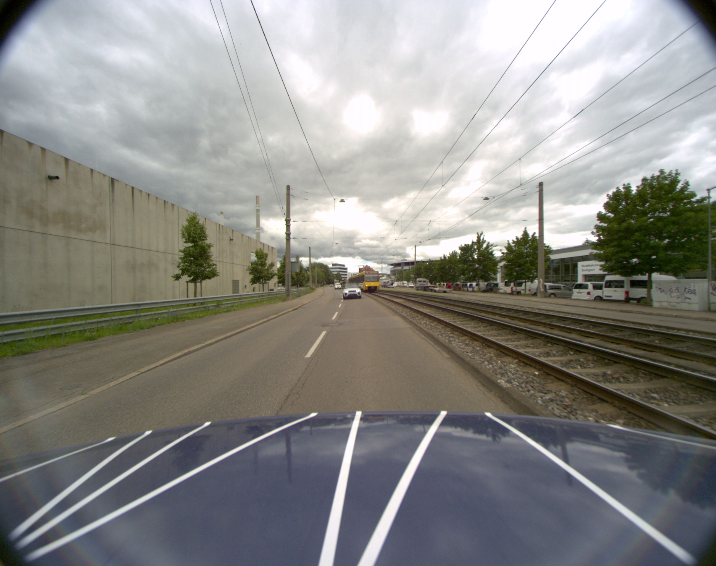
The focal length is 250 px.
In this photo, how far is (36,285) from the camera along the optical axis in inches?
410

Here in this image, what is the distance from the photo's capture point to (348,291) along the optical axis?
2593cm

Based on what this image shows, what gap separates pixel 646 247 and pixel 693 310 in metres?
4.61

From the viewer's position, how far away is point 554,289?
28749 millimetres

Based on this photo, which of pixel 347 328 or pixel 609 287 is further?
pixel 609 287

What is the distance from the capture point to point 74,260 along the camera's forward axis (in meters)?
11.9

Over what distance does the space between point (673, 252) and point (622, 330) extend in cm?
1460

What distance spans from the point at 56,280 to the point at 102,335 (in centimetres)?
650

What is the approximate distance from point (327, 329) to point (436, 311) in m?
6.37

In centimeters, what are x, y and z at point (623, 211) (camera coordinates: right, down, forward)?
(1757, -494, 1675)

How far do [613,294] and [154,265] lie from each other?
112ft

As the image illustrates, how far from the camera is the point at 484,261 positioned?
130 ft

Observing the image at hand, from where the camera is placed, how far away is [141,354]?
6280 mm

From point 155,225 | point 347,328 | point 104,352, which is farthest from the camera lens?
point 155,225

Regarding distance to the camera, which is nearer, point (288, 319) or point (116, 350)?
point (116, 350)

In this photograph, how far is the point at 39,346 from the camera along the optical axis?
654cm

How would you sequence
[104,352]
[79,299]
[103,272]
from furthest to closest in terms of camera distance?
[103,272], [79,299], [104,352]

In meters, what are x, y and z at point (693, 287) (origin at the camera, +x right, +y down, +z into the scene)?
(17.12, 0.10, 12.89)

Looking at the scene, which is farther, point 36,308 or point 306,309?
point 306,309

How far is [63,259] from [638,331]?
2174 cm

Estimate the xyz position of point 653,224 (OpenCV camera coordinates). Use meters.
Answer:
(18.55, -3.86, 15.84)

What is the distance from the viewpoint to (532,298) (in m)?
24.1

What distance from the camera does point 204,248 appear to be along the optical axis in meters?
14.6
